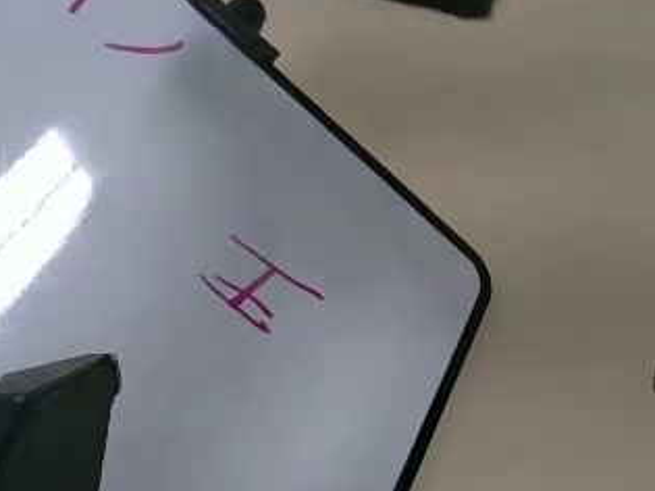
How far away from the viewer does the point at column 25, row 306 sit? A rough figure will do.
From the viewpoint of this photo, the point at column 25, row 306 is 19 cm away.
Which is closest to the camera between the point at column 450, row 313 and the red drawings near column 256, row 279?
Of the point at column 450, row 313 and the red drawings near column 256, row 279, the one in front from the camera's view is the red drawings near column 256, row 279.
Tell me how far it is between the point at column 100, row 165 and the red drawings near column 256, row 279. A rough figure will do.
In the real scene, the point at column 100, row 165 and the red drawings near column 256, row 279 are separated by 5 cm, point to point.
distance camera the point at column 223, row 259
A rough figure will do.
The z-distance from the camera to the point at column 223, row 259 is 23 cm.
